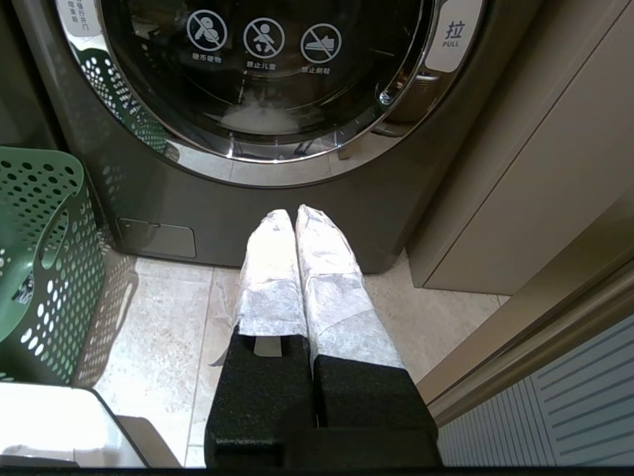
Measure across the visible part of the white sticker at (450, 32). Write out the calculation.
Real size ≈ 4.7 cm
Edges: (436, 28), (471, 38)
Size in the image = √((471 - 436)² + (38 - 28)²) = 36 px
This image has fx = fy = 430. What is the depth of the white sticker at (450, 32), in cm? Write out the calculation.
Depth = focal length × real size / size in the image = 430 × 4.7 / 36 = 56.1 cm
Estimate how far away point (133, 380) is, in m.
0.819
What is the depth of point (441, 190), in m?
0.822
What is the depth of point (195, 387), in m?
0.822
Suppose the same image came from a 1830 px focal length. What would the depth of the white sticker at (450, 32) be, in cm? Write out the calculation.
Depth = focal length × real size / size in the image = 1830 × 4.7 / 36 = 238.9 cm
